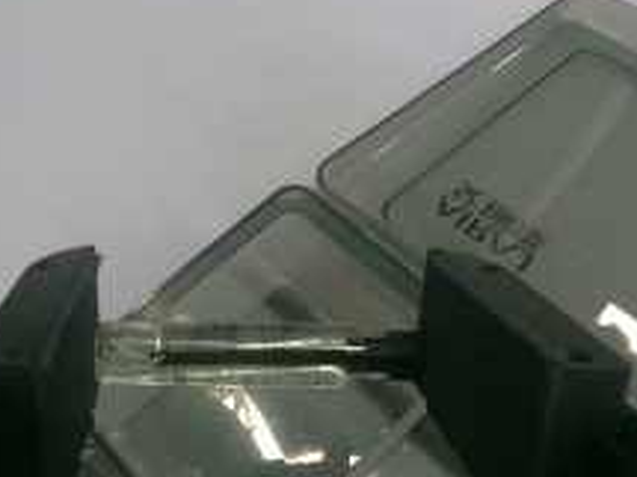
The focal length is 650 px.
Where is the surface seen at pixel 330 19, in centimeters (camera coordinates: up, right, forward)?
(7.5, 0.3, 22.8)

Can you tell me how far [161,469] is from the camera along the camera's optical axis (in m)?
0.141

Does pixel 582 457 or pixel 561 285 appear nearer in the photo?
pixel 582 457

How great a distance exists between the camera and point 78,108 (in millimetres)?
197

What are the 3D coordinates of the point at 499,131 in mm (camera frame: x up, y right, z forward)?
(30, 49, 195)

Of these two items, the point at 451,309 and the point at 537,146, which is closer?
the point at 451,309

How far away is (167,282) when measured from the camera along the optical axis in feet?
0.514

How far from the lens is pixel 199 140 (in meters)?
0.195

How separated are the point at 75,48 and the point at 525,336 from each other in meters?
0.187

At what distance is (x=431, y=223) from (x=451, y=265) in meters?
0.072

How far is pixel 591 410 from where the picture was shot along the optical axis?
7.1 centimetres

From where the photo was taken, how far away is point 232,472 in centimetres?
14.4

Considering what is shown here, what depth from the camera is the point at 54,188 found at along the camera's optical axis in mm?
180

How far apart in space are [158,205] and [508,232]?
9.2cm

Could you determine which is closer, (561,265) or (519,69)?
(561,265)

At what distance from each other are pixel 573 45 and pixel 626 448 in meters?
0.179

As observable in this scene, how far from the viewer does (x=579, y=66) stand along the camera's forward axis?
0.718ft

